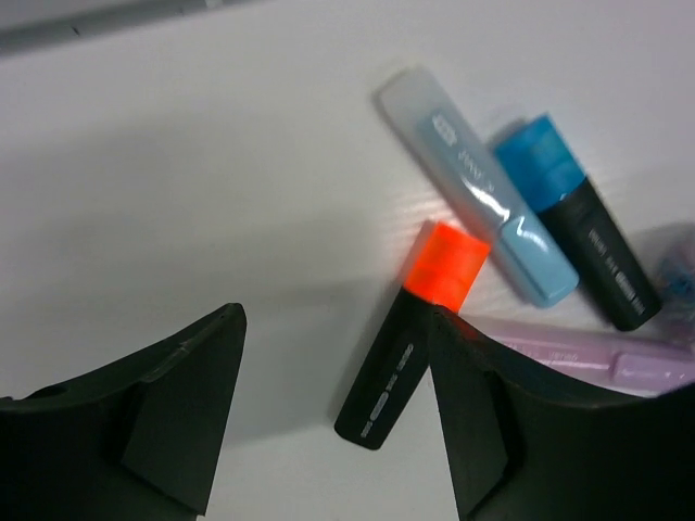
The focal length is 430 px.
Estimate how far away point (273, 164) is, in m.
0.186
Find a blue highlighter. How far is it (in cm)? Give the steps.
Pixel: (414, 103)
Edge pixels: (395, 78), (561, 300)
Apparent span = √((561 − 395)² + (300 − 78)²) = 277 px
True span ≈ 12.2 cm
Depth = focal length × true span / apparent span = 430 × 12.2 / 277 = 18.9 cm
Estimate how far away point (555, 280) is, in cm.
18.5
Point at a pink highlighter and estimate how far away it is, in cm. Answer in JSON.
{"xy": [635, 366], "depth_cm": 19.7}
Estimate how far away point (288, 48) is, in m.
0.180
